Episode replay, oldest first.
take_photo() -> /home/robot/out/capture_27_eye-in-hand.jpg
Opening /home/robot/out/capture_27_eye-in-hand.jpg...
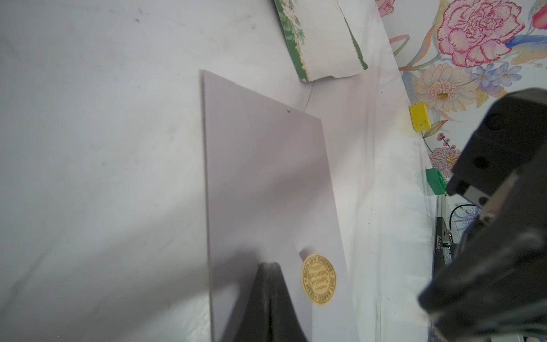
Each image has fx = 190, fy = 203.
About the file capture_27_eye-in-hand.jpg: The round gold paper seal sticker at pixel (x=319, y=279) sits 12.1 cm from the camera.
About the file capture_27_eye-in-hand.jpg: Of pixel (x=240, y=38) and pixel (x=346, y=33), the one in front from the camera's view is pixel (x=240, y=38).
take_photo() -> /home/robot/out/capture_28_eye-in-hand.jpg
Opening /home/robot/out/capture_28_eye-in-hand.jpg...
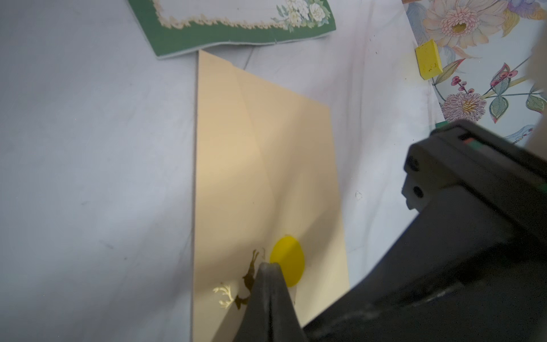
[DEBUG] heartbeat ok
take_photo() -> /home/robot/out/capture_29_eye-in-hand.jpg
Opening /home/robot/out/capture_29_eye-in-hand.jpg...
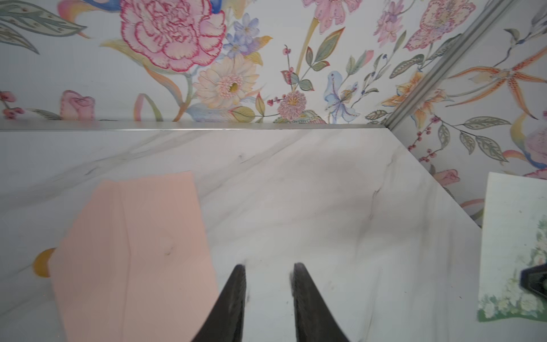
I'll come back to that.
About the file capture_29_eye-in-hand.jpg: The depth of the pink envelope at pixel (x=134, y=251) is 24.4 cm.
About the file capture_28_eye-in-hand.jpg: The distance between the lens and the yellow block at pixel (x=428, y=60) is 38.2 cm.
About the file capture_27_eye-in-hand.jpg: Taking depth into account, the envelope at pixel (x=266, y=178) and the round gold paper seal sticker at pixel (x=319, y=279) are 7.0 cm apart.
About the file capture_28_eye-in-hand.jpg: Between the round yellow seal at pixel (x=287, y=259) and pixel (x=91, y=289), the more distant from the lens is the round yellow seal at pixel (x=287, y=259).
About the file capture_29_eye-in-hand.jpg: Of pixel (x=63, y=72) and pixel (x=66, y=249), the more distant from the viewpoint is pixel (x=63, y=72).
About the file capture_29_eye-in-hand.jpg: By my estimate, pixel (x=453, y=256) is 42.3 cm from the camera.
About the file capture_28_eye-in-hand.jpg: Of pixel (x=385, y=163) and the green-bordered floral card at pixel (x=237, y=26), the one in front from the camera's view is the green-bordered floral card at pixel (x=237, y=26).
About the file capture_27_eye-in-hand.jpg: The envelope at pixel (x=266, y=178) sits 11.2 cm from the camera.
